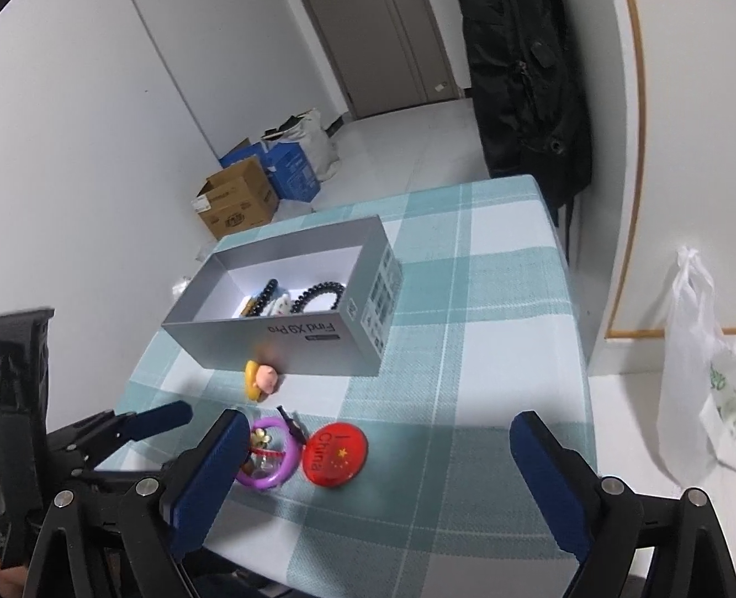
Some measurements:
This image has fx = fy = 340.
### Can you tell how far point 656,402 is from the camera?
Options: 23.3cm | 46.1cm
46.1cm

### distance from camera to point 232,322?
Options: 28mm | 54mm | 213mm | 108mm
213mm

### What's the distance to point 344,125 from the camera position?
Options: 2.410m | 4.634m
2.410m

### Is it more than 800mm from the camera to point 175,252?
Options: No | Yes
Yes

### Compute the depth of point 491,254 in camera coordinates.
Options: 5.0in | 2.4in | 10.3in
10.3in

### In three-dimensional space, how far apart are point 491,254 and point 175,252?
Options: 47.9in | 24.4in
47.9in

